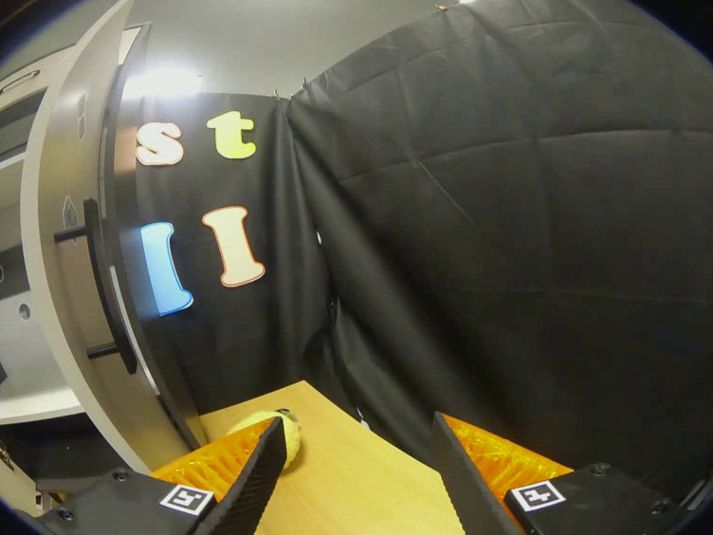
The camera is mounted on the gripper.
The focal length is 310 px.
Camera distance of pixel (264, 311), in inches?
Roughly 41.7 in.

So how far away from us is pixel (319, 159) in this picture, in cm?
Roughly 110.2 cm.

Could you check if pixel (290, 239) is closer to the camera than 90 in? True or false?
True.

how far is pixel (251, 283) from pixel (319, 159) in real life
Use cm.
Roughly 59.5 cm.

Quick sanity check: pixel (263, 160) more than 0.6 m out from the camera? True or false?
True.

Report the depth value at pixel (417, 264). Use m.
Roughly 0.835 m.

